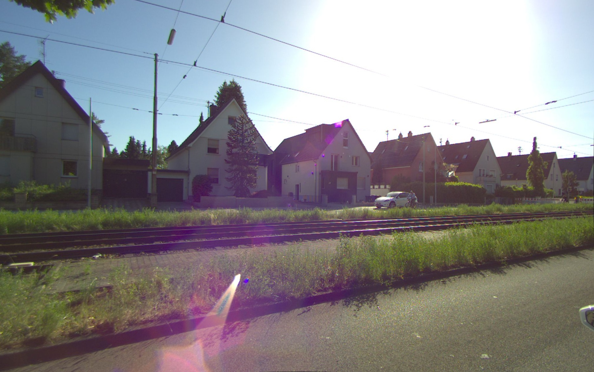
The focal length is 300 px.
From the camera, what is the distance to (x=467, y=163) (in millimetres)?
53842

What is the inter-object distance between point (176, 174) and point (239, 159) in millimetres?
6468

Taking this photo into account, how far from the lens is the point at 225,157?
3058cm

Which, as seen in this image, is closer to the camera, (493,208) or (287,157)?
(493,208)

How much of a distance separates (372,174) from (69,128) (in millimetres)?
38213

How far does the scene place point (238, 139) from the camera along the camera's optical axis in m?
27.5

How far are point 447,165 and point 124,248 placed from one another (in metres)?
58.0

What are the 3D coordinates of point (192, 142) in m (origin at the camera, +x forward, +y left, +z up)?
(28.86, 10.08, 4.16)

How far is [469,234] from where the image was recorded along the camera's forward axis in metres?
8.17

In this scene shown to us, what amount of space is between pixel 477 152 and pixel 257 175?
4241 cm

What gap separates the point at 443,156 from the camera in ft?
195

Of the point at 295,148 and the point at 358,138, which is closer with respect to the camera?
the point at 358,138

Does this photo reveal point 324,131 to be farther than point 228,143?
Yes

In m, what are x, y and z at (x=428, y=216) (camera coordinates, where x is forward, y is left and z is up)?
(19.22, -8.15, -1.71)

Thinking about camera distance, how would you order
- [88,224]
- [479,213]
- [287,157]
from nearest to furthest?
[88,224] < [479,213] < [287,157]

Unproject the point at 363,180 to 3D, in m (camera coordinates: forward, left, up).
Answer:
(39.82, -8.44, 1.02)

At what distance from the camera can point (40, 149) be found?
23167mm

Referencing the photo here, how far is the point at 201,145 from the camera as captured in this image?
29358 millimetres

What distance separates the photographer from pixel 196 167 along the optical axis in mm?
29098

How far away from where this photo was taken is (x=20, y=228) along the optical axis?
9850 mm

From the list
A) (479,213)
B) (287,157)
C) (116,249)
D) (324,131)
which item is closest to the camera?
(116,249)

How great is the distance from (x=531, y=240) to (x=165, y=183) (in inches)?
1086

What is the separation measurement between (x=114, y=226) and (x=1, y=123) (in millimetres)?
23900
